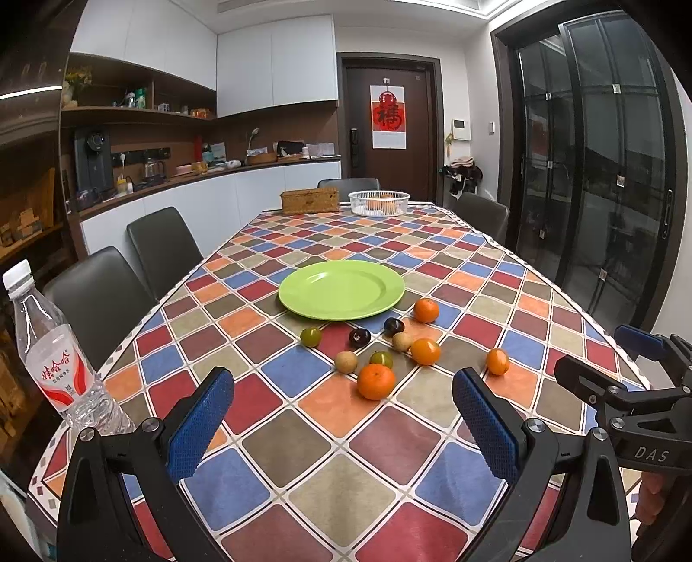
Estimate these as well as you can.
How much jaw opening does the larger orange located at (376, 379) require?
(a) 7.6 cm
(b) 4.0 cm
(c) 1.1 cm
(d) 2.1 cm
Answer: b
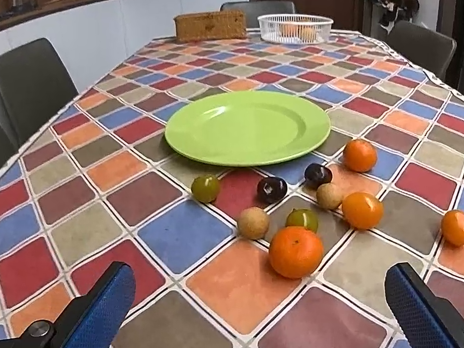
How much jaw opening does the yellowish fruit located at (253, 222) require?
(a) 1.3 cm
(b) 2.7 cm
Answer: b
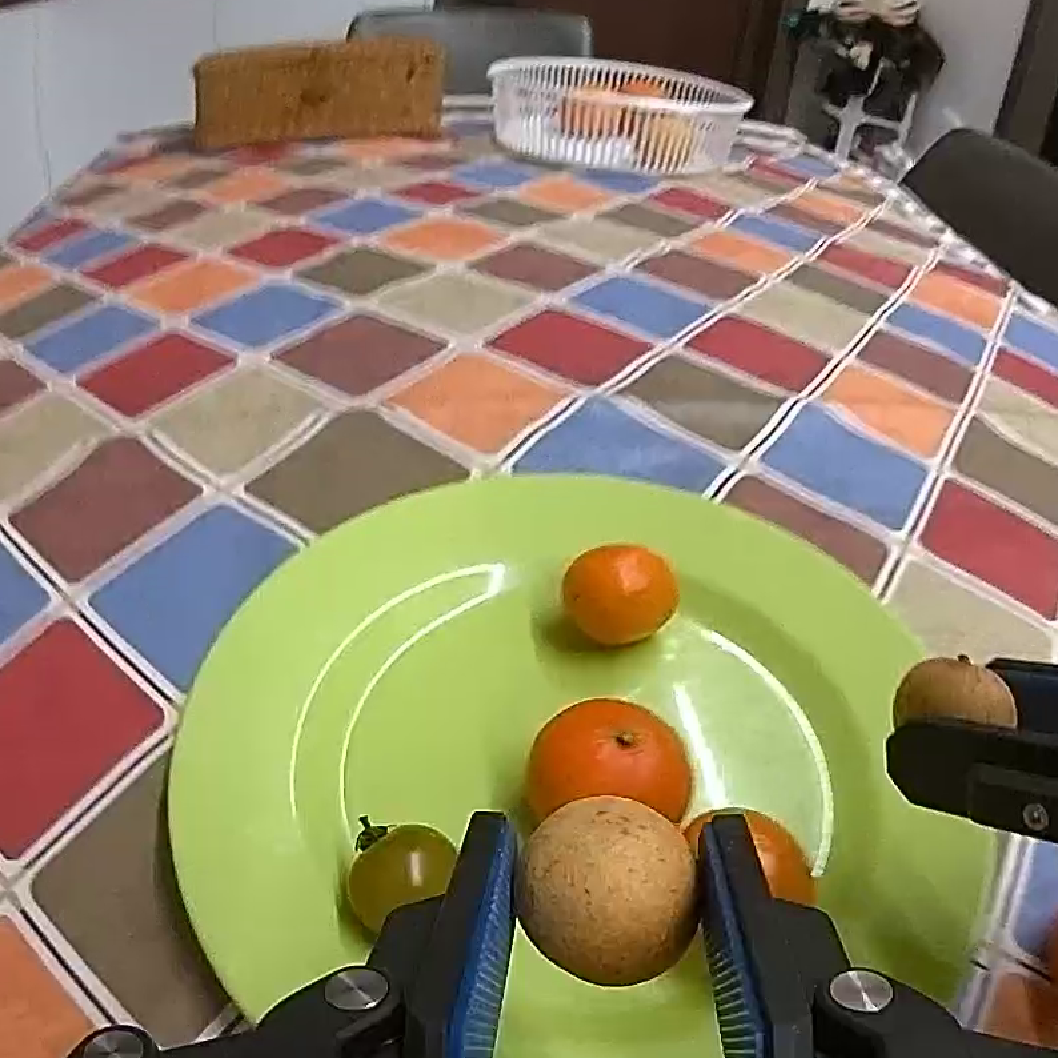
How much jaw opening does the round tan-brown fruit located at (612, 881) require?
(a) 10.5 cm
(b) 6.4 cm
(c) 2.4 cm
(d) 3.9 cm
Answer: c
